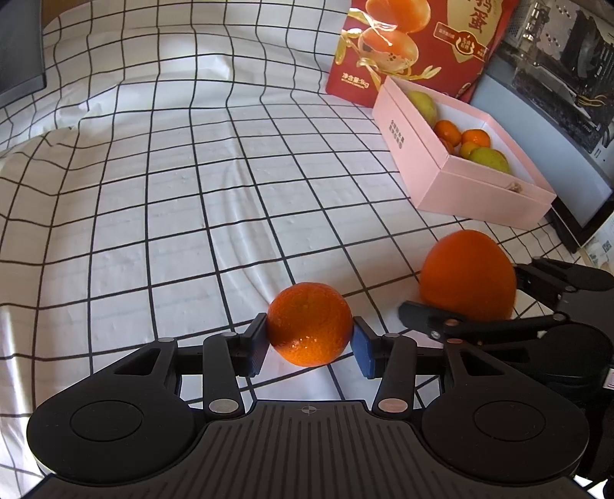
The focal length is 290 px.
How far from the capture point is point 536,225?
0.321m

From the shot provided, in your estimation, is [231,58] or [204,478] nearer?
[204,478]

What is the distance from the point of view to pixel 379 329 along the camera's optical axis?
0.604 feet

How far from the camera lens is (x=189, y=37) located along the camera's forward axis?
257 mm

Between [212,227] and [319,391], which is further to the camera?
[212,227]

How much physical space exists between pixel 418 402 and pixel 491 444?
0.130 metres

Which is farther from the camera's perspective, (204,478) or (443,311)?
(443,311)

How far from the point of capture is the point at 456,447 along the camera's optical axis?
43 mm

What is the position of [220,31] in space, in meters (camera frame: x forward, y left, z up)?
(0.284, 0.115, 0.292)

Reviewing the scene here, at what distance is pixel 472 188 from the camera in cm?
24.3

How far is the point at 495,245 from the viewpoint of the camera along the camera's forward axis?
6.36 inches

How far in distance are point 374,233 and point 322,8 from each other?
35.7cm

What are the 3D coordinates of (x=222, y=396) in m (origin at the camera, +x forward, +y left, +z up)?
(0.064, 0.021, -0.036)

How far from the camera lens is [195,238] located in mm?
198

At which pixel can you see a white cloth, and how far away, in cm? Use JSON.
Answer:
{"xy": [184, 214], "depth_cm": 20.8}

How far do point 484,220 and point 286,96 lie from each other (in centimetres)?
30.4

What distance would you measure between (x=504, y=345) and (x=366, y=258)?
128 mm

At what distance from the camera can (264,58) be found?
0.316m
